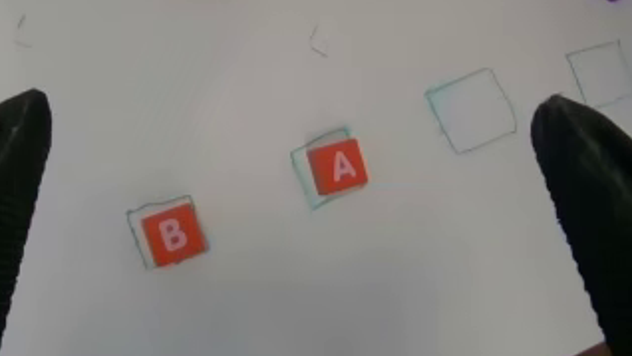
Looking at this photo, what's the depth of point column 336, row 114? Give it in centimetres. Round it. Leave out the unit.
43
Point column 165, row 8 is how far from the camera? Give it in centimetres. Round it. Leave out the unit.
39
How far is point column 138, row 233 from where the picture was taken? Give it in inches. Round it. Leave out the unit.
15
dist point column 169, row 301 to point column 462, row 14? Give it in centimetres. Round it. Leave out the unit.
28
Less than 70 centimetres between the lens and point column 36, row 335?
Yes
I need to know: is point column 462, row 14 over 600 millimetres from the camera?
No
